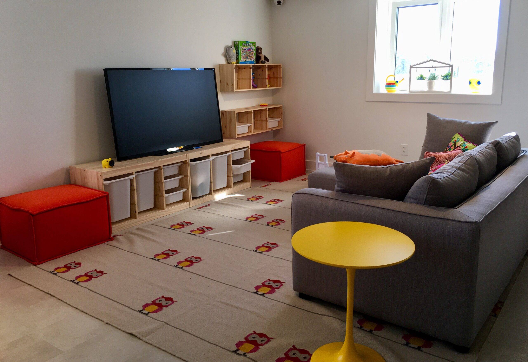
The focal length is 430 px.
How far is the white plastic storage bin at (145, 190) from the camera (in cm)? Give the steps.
Edges: (146, 170), (149, 208)
Real size ≈ 32.6 cm
Apparent size = √((149 − 146)² + (208 − 170)²) = 38 px
Depth = focal length × real size / apparent size = 430 × 32.6 / 38 = 368.9 cm
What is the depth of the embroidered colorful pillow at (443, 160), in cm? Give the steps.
Edges: (428, 173), (462, 151)
Real size ≈ 28.7 cm
Apparent size = √((462 − 428)² + (173 − 151)²) = 40 px
Depth = focal length × real size / apparent size = 430 × 28.7 / 40 = 308.5 cm
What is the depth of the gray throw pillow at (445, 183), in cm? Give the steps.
Edges: (404, 201), (475, 159)
Real size ≈ 37.0 cm
Apparent size = √((475 − 404)² + (201 − 159)²) = 82 px
Depth = focal length × real size / apparent size = 430 × 37.0 / 82 = 194.0 cm
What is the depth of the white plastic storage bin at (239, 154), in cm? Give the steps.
Edges: (231, 153), (247, 149)
Real size ≈ 17.8 cm
Apparent size = √((247 − 231)² + (153 − 149)²) = 16 px
Depth = focal length × real size / apparent size = 430 × 17.8 / 16 = 478.4 cm
